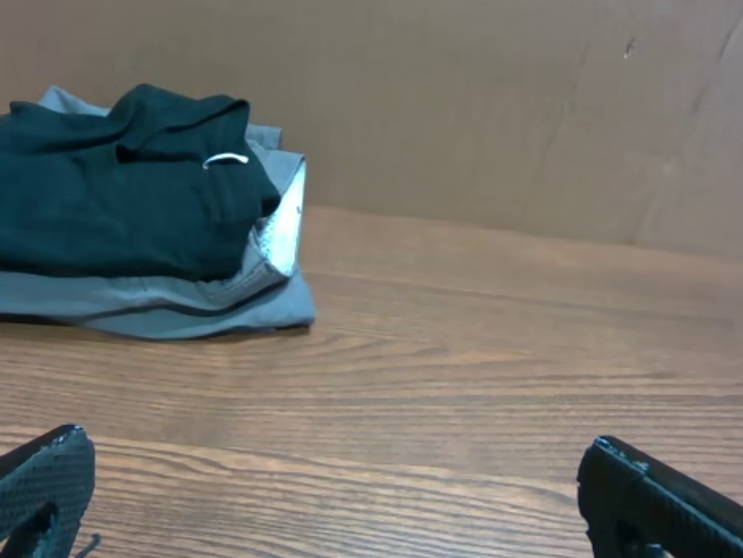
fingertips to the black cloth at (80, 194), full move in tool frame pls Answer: Left 17.9 centimeters, down 3.3 centimeters, forward 26.6 centimeters.
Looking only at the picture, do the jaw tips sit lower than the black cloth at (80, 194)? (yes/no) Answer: Yes.
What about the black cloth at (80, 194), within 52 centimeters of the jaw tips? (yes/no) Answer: Yes.
